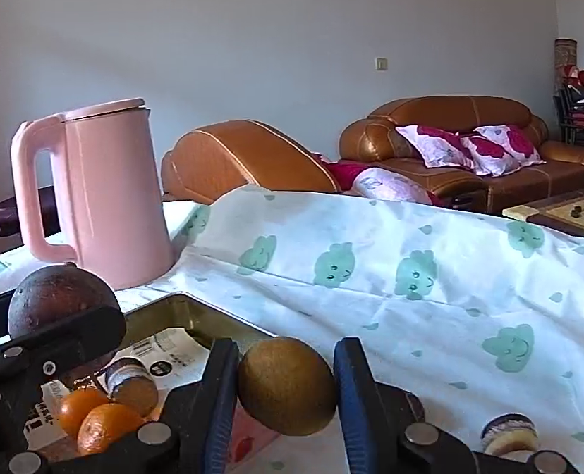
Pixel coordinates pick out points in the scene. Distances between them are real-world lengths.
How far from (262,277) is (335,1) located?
2722 millimetres

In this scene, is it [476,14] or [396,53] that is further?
[476,14]

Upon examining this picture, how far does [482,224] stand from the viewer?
0.427 metres

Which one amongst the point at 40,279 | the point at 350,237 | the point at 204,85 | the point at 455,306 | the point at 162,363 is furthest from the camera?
the point at 204,85

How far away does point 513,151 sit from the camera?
271.5 centimetres

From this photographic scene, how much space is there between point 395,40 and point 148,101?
1.812m

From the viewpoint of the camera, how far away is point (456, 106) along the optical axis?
2.967m

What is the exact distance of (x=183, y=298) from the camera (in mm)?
360

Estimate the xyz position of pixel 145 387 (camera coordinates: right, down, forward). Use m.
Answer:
(-0.098, 0.101, 0.268)

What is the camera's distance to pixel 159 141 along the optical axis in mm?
2401

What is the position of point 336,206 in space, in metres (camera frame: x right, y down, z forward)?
(0.055, -0.038, 0.525)

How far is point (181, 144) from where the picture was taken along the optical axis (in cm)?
178.7

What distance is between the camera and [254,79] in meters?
2.538

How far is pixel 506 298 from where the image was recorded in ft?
1.263

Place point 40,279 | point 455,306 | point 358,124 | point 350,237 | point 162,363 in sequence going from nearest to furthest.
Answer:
point 40,279
point 162,363
point 455,306
point 350,237
point 358,124

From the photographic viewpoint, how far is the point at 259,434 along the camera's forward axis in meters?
0.243

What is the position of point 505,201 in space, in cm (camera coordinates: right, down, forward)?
(123.2, -20.4, 228.4)

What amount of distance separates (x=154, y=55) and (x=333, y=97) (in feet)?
3.972

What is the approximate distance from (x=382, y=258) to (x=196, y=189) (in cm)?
136.6

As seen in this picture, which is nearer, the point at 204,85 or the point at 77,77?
the point at 77,77

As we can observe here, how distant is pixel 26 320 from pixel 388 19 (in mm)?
3242

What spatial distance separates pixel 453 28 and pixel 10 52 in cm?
319.4

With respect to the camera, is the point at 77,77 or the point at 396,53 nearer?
the point at 77,77
